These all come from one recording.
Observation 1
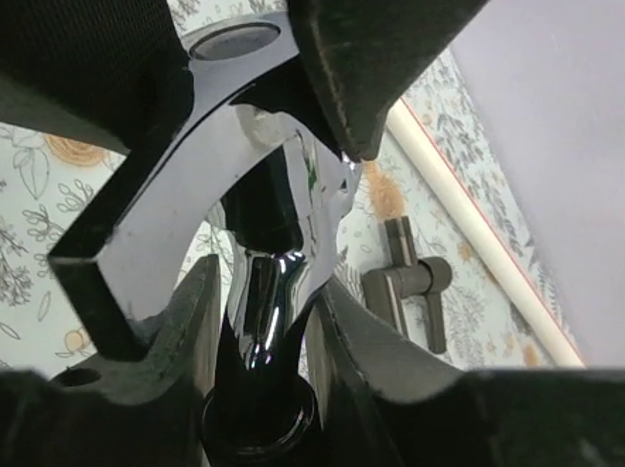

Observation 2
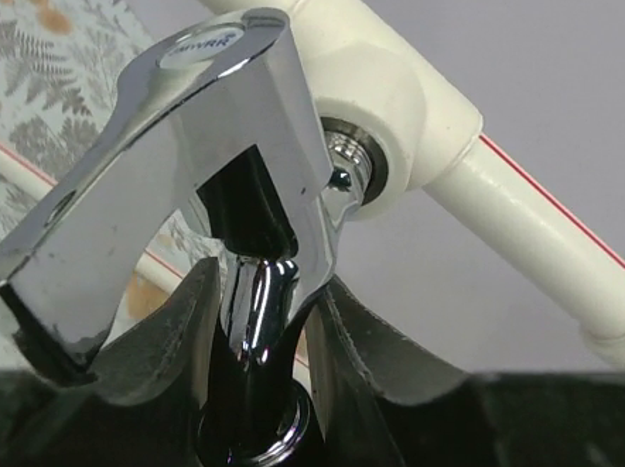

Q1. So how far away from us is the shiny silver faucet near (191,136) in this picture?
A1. About 9.0 cm from the camera.

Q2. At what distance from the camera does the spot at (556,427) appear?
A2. I'd estimate 3.4 cm.

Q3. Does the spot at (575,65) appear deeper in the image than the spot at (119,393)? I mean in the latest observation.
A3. yes

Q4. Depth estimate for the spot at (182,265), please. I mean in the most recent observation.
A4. The spot at (182,265) sits about 56.4 cm away.

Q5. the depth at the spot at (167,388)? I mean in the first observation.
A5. Looks like 6.9 cm.

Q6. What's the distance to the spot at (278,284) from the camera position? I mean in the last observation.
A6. I'd say 11.3 cm.

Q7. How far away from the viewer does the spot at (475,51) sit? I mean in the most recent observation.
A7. Roughly 52.1 cm from the viewpoint.

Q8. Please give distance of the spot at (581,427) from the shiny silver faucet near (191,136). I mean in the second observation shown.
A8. The distance is about 7.1 cm.

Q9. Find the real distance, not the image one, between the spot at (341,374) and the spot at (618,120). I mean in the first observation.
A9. That's roughly 59.2 cm.

